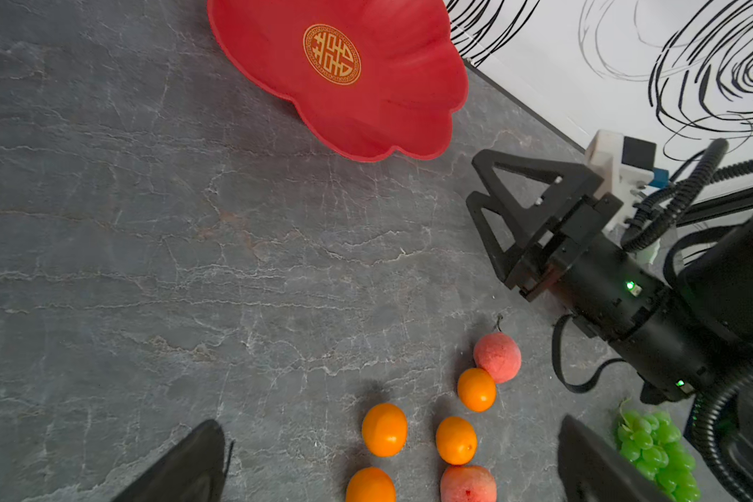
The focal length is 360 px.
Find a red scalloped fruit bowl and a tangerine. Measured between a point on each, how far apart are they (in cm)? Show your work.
Red scalloped fruit bowl: at (330, 21), depth: about 35.6 cm
Tangerine: at (476, 386), depth: about 30.8 cm
Difference across the image: about 34.7 cm
Depth difference = 35.6 - 30.8 = 4.8 cm
Straight-line distance = sqrt(difference across the image^2 + depth difference^2) = sqrt(34.7^2 + 4.8^2) = 35.0 cm
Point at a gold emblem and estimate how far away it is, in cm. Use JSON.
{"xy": [334, 57], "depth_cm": 34.5}
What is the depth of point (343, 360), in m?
0.272
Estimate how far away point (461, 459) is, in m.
0.278
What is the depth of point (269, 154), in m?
0.282
